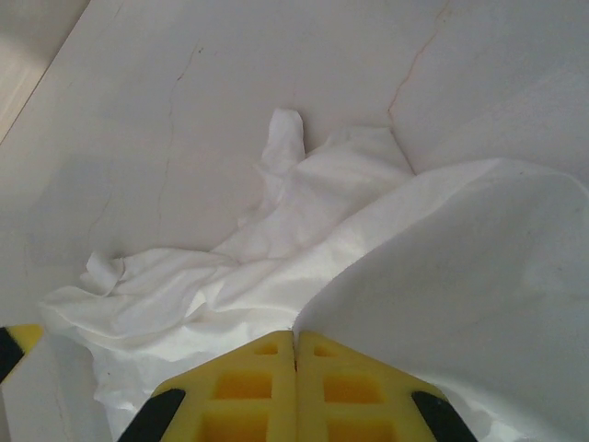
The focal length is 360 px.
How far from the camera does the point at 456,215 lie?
0.733 ft

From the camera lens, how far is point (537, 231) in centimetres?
22.4

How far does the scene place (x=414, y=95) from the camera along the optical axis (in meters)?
0.27

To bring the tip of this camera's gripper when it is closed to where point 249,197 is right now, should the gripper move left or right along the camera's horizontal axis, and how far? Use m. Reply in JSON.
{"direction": "left", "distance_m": 0.043}

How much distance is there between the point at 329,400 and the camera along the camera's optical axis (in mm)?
72

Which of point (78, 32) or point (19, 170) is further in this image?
point (19, 170)

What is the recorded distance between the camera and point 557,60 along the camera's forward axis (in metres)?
0.22

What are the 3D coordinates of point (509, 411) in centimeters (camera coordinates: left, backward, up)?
(-13.3, -22.0, -11.7)

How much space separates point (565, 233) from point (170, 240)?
0.37 meters

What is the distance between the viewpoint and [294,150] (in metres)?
0.30

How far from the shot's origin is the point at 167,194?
16.54 inches

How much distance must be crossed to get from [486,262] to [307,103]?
0.19 meters

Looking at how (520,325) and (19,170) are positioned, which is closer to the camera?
(520,325)

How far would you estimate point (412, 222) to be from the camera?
0.745ft

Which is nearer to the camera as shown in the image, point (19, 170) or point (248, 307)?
point (248, 307)

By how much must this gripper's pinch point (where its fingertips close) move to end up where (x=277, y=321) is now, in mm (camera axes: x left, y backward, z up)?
(13, -177, -42)

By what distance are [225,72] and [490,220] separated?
0.941ft

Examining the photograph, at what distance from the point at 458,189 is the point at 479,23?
0.397 ft

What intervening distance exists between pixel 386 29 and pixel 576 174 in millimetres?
170

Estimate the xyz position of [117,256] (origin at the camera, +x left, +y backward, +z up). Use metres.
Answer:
(0.231, -0.473, -0.046)

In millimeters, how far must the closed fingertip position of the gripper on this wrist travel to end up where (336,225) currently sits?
163

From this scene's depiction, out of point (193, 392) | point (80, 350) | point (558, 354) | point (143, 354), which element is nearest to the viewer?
point (193, 392)

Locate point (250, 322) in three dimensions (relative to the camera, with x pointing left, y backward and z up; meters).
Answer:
(0.034, -0.292, -0.082)

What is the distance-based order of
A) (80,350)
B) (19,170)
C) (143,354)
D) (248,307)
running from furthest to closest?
(19,170) → (80,350) → (143,354) → (248,307)

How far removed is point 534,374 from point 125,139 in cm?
48.3

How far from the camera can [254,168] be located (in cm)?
34.8

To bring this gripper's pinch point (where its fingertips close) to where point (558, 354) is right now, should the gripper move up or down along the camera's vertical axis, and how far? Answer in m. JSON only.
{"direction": "down", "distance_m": 0.047}
